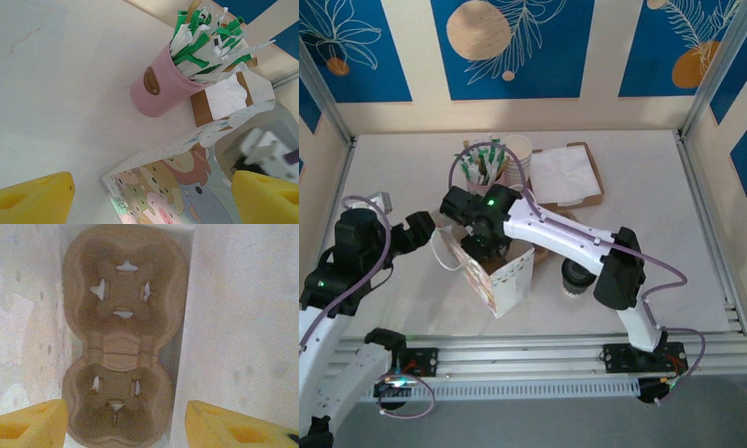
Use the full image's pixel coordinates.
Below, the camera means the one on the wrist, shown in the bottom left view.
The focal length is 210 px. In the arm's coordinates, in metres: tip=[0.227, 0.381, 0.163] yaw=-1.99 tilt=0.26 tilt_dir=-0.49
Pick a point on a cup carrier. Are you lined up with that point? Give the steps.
Cup carrier: pixel (120, 339)
Where the gripper would land: (124, 345)
Offset right in the image ≈ -0.003 m
Offset up in the image ≈ 0.005 m
Image right, in the arm's axes = (cos(yaw), sin(yaw)) = (cos(-1.99), sin(-1.99)) = (-0.407, -0.913)
Image up, in the arm's axes = (-sin(yaw), cos(yaw)) = (0.913, -0.407)
Move = offset right · image right + offset up · image up = -0.003 · (-0.407, -0.913) + 0.005 · (0.913, -0.407) = (0.006, 0.001) m
Goal = tip + move = (0.227, 0.381) + (0.006, 0.001) = (0.233, 0.382) m
Distance to move = √(0.006² + 0.001²) = 0.006 m
Lined up (within 0.02 m)? 0.006 < 0.02, so yes
